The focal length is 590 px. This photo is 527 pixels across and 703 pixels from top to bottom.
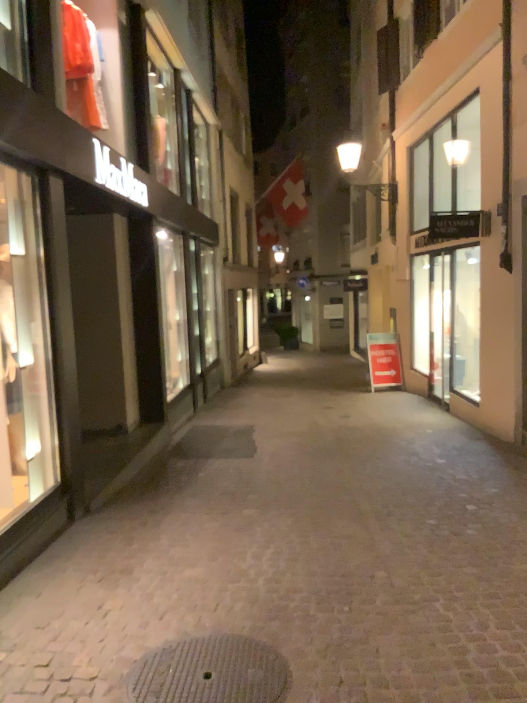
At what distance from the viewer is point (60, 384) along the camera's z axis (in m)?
4.45

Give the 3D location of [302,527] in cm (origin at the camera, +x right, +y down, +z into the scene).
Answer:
(29, 133, 429)

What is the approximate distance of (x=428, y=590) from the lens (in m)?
3.30

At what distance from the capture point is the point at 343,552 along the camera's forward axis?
151 inches

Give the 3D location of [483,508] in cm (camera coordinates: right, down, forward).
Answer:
(169, 126, 453)

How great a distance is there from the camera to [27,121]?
3.75 metres

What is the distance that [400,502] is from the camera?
187 inches

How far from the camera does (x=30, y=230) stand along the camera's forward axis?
4098 millimetres

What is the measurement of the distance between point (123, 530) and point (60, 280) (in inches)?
74.5

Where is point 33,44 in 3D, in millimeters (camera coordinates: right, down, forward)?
(-1613, -2107, 4148)

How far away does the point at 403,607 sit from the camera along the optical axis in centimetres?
313

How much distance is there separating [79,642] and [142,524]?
155 cm

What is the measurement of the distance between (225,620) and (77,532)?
1620 mm

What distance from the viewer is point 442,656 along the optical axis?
2.69 m

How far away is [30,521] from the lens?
382 centimetres

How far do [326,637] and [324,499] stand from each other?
6.71ft

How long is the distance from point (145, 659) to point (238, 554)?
119 centimetres
